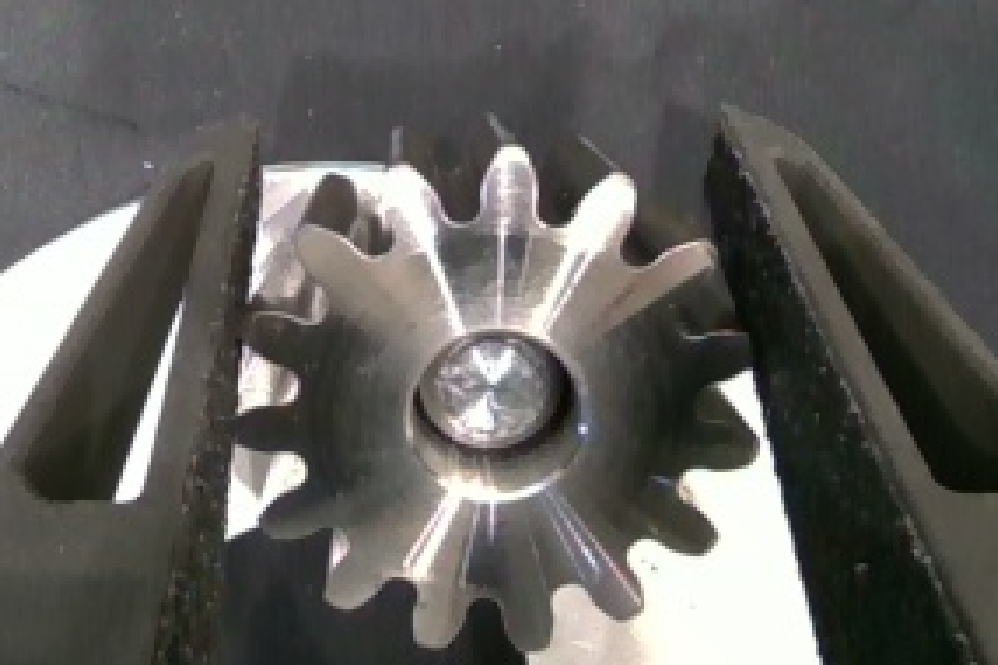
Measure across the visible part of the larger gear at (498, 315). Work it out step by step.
Real size ≈ 4.4 cm
Edge pixels: (489, 595), (505, 147)
Size in pixels = √((505 − 489)² + (595 − 147)²) = 448 px
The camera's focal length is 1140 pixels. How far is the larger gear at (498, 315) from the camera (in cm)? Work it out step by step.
Depth = focal length × real size / size in pixels = 1140 × 4.4 / 448 = 11.2 cm
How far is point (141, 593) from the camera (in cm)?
7.0
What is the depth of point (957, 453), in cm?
8.6
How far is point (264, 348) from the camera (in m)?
0.108
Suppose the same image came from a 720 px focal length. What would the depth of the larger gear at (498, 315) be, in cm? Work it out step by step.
Depth = focal length × real size / size in pixels = 720 × 4.4 / 448 = 7.1 cm
